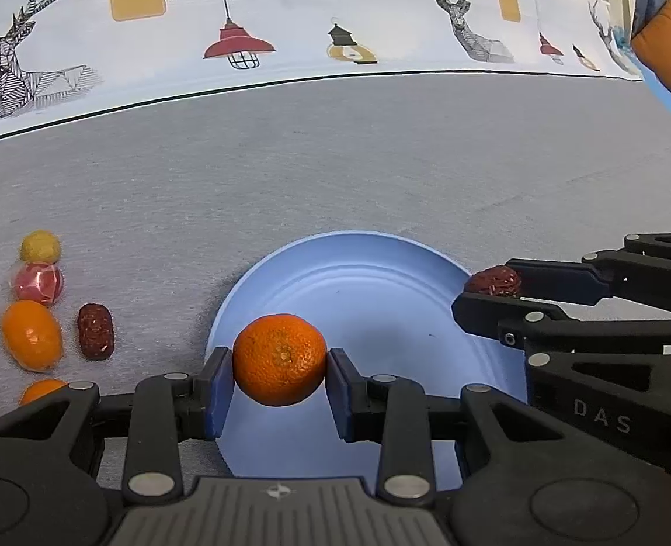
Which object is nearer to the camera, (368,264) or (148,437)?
(148,437)

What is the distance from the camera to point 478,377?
0.272 metres

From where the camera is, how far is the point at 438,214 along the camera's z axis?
35.5cm

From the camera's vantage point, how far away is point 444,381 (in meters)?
0.267

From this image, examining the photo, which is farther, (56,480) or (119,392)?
(119,392)

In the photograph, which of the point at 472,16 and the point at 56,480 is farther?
the point at 472,16

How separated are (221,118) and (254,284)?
0.191 m

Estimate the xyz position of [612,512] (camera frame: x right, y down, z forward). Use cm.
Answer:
(4.5, 3.7, 5.0)

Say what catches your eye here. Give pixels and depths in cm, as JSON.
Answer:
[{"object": "plain light blue plate", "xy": [388, 283], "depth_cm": 29.4}, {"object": "orange mandarin", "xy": [279, 365], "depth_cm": 14.2}, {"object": "bed", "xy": [295, 178], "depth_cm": 34.0}]

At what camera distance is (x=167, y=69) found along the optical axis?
378 mm

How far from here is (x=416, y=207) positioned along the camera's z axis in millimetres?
353

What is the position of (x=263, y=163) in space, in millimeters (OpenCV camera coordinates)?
(-57, -88, 341)

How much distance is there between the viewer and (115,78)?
0.353 m

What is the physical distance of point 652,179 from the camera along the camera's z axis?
52.9 centimetres

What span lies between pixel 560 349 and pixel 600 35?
1.085 metres

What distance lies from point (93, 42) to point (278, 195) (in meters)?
0.267

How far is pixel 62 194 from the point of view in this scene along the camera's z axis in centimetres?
27.4

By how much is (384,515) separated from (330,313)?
21.7 cm
